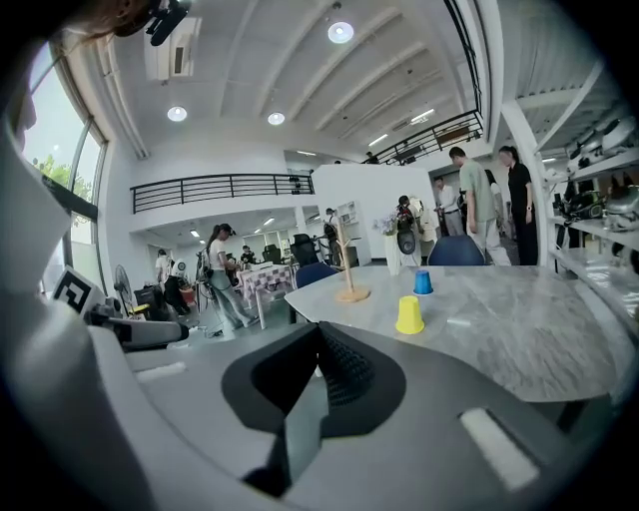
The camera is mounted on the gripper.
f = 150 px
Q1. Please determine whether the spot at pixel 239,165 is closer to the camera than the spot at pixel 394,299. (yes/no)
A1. No

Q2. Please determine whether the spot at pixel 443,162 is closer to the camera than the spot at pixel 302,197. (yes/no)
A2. Yes

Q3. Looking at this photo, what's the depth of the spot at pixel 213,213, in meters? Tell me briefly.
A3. Roughly 3.74 m.

